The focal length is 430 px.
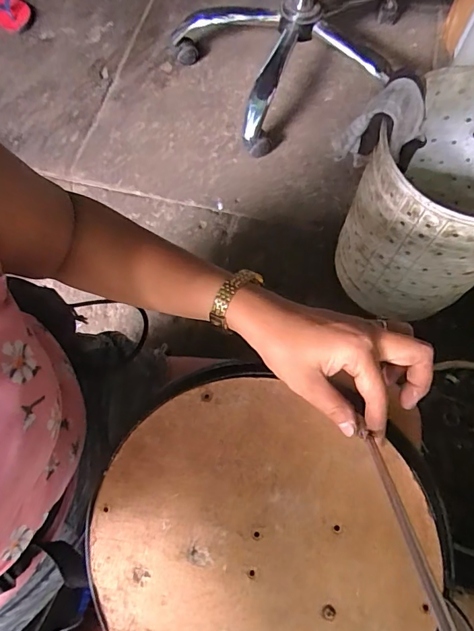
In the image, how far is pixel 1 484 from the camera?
0.251 metres

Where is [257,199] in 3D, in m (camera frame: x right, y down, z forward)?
(0.046, -0.268, 0.992)

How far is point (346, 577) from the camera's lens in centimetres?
32.5

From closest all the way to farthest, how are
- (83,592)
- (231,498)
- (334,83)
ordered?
(231,498)
(83,592)
(334,83)

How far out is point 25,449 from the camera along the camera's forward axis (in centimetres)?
26.0

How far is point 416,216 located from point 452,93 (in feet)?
0.777

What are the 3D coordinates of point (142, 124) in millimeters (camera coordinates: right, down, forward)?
(-231, -467, 1041)

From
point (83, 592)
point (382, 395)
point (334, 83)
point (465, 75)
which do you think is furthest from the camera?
point (334, 83)

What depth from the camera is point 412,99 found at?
57.9 cm

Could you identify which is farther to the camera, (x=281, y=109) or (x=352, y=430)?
(x=281, y=109)

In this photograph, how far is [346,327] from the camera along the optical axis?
1.038ft

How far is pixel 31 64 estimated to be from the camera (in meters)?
1.096

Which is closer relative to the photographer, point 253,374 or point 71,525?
point 253,374

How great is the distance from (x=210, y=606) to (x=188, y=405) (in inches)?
6.13

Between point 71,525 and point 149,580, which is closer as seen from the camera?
point 149,580

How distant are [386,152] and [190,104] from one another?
685 mm

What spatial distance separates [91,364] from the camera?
18.98 inches

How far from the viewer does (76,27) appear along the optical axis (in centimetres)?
112.6

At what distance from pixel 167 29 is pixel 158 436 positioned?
1.181 metres

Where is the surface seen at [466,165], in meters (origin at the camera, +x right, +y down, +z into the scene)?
(0.390, -0.257, 0.743)

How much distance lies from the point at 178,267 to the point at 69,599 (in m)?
0.422

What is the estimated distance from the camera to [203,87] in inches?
43.36

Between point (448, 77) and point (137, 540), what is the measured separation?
2.291 feet
